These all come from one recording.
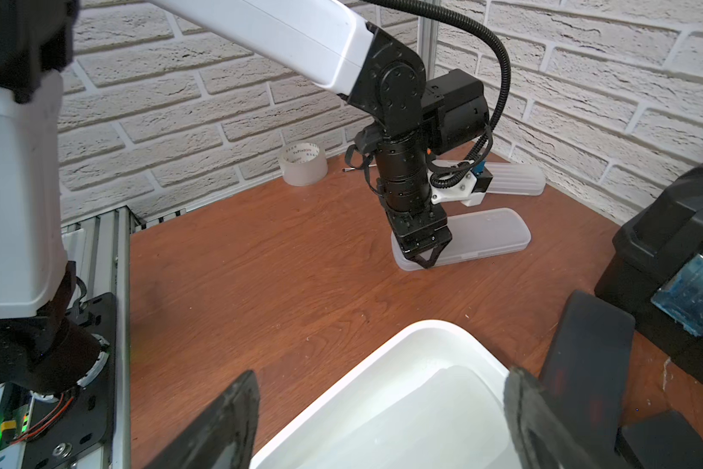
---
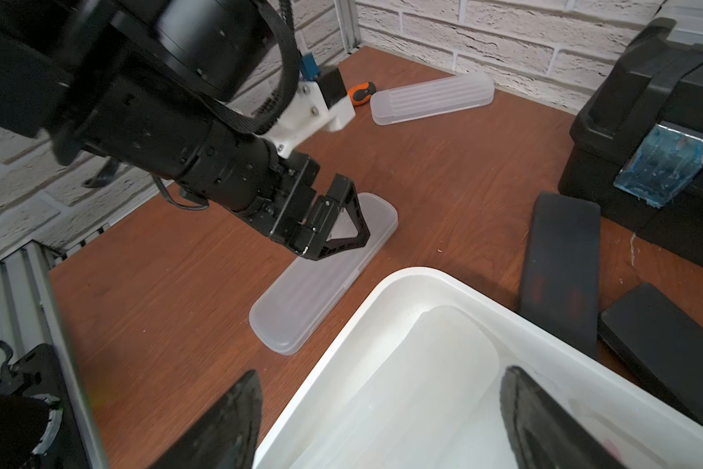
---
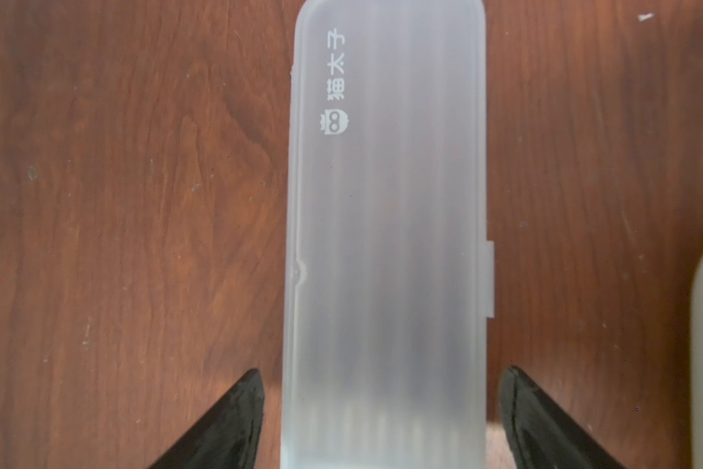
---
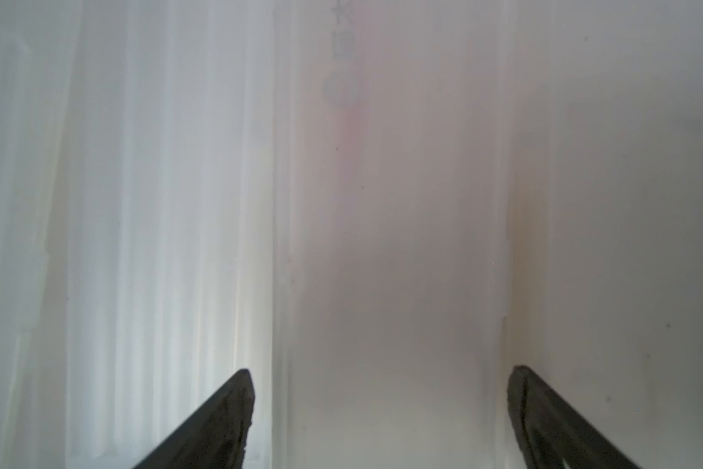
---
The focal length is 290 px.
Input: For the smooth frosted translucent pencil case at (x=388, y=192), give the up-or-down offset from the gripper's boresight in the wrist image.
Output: You need 5.0 cm up.
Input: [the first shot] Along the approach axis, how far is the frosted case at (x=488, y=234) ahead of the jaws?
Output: 35.0 cm along the approach axis.
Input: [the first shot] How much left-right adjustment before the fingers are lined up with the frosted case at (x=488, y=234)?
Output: My estimate is 16.5 cm right.
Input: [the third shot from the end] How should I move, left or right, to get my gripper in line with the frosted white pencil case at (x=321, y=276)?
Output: Pretty sure it's left.
